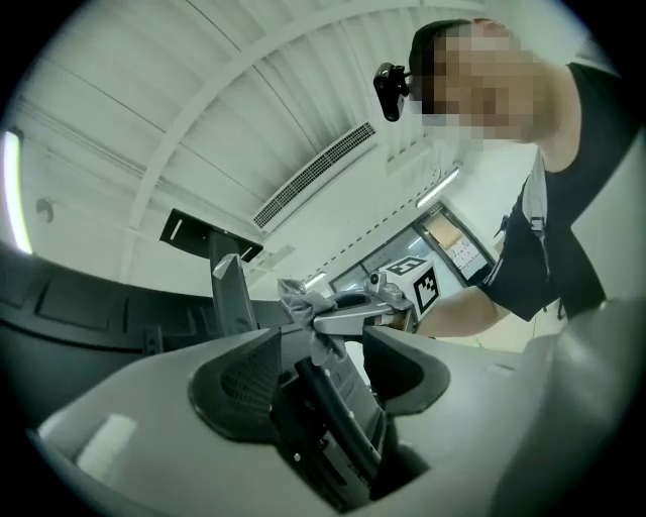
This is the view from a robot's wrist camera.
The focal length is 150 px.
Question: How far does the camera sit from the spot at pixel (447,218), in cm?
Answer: Roughly 308.5 centimetres from the viewpoint.

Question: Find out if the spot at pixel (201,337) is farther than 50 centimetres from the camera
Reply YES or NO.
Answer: NO

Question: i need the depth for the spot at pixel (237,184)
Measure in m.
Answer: It's about 1.232 metres away.

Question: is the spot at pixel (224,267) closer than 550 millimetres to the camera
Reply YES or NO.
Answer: YES

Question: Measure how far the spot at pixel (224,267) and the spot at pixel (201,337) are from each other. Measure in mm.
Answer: Best guess: 148 millimetres.

